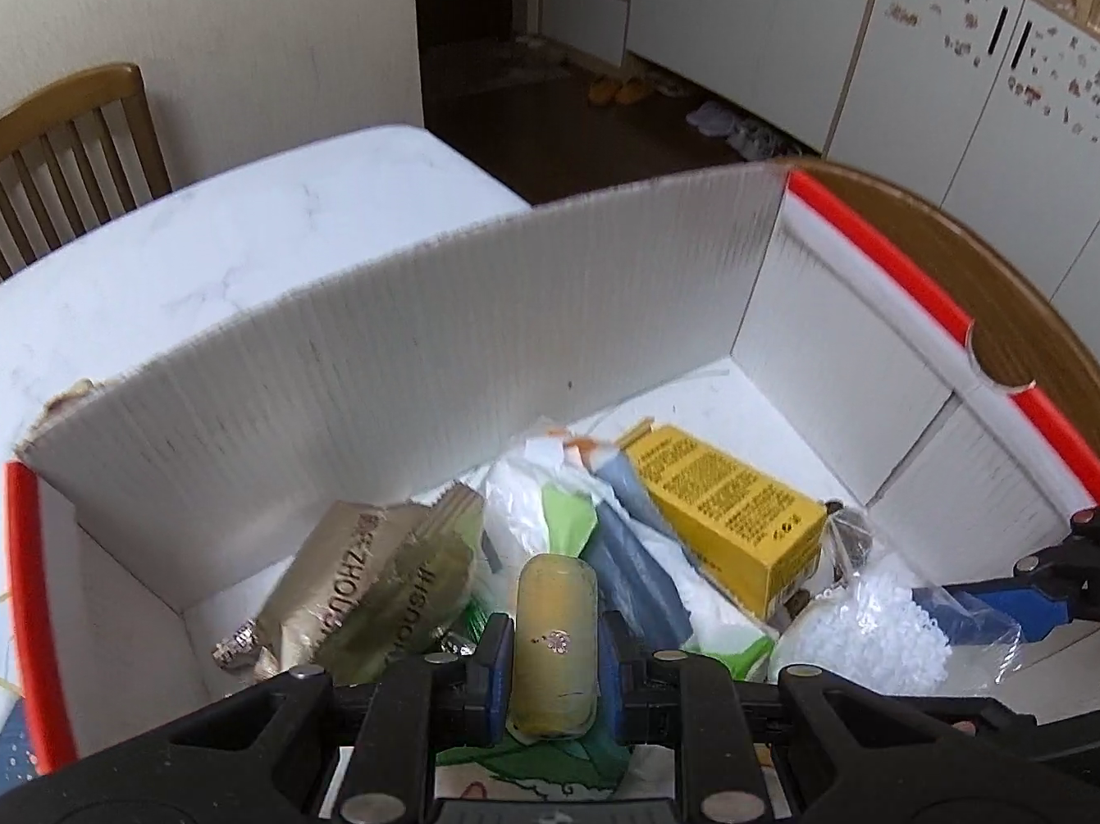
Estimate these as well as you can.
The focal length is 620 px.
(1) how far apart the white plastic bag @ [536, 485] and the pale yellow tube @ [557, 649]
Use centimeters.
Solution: 5.8 cm
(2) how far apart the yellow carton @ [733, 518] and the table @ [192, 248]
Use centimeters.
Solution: 36.6 cm
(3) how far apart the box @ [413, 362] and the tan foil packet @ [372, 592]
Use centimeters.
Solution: 7.3 cm
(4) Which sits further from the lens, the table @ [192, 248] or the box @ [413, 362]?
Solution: the table
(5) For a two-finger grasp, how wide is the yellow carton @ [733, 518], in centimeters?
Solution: 3.5 cm
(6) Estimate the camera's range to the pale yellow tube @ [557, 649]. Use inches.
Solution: 5.8 in
